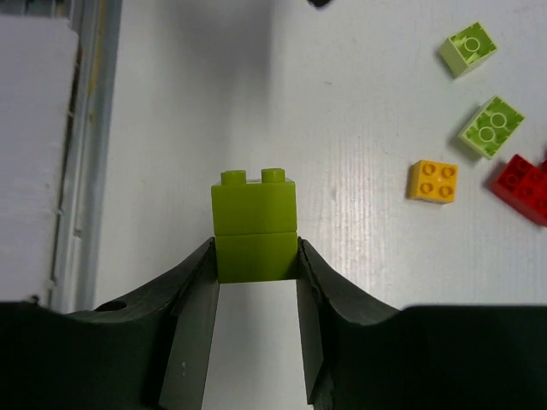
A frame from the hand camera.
> So is point (x=193, y=14) further from the camera than 70 cm, would you say?
No.
> distance from camera to point (x=193, y=35)?
Around 32.0 cm.
> Work out how far point (x=171, y=27) is from the camera's viewpoint.
Around 32.2 cm.
> Let me check the distance from point (x=171, y=27) to point (x=193, y=35).
Around 2.4 cm.
> Please report the distance between the lens and point (x=38, y=90).
Around 31.5 cm.
> Range to point (x=522, y=43)?
Around 30.8 cm.
